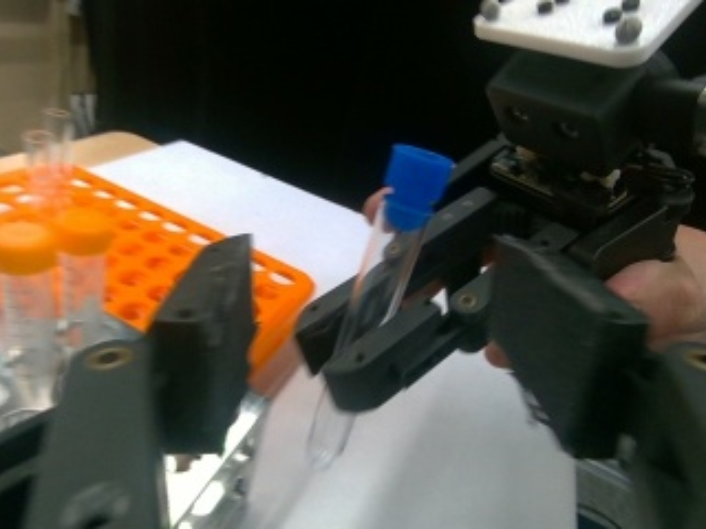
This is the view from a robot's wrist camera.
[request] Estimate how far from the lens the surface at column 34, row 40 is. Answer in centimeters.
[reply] Close to 144.1cm.
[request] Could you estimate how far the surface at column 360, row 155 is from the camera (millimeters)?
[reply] That's 1173mm.
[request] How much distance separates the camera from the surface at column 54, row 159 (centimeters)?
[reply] 26.0cm, roughly.
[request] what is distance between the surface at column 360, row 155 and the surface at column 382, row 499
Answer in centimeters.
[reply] Straight line: 99.8cm.
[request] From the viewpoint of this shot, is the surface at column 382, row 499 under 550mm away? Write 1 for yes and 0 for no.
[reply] 1
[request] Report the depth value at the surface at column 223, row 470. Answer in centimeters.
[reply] 17.7cm from the camera.
